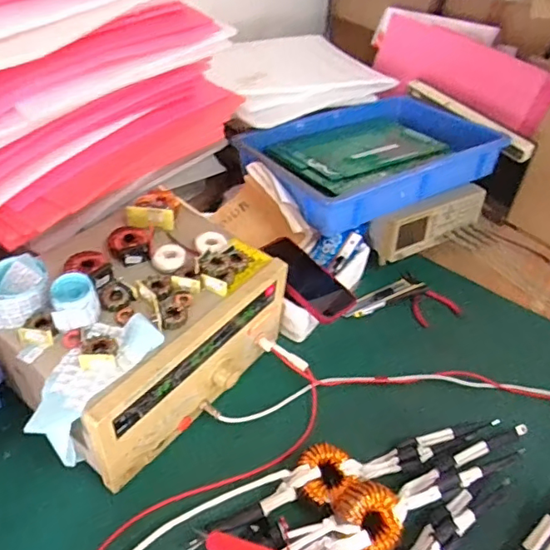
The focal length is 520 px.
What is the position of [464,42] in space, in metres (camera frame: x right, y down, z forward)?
(0.400, -0.492, 1.091)

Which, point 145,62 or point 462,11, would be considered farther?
point 462,11

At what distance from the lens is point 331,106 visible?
40.42 inches

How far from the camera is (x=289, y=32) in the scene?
1574mm

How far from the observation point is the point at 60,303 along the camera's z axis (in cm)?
55.5

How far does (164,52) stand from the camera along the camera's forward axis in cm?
67.4

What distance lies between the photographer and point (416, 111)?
1102 mm

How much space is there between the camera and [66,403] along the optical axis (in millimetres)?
526

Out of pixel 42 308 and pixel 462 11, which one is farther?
pixel 462 11

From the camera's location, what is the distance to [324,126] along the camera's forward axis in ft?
3.35

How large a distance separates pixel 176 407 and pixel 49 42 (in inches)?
17.95

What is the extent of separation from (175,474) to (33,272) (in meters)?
0.31

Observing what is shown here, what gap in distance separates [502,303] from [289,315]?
16.39 inches

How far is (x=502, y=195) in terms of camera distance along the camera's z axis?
3.421 ft

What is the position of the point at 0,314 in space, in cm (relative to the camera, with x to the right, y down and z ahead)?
(-30.2, 4.3, 56.5)

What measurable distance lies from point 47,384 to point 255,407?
303 millimetres

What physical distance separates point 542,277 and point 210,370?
2.369 ft

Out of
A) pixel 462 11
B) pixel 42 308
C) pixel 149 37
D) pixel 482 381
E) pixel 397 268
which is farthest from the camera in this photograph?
pixel 462 11

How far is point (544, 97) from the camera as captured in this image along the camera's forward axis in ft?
3.36

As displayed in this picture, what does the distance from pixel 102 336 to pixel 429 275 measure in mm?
620

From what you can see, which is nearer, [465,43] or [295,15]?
[465,43]

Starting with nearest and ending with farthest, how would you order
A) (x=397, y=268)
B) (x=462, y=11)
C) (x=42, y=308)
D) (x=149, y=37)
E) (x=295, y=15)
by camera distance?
1. (x=42, y=308)
2. (x=149, y=37)
3. (x=397, y=268)
4. (x=462, y=11)
5. (x=295, y=15)

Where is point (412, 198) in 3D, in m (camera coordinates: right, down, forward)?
(0.231, -0.129, 0.869)
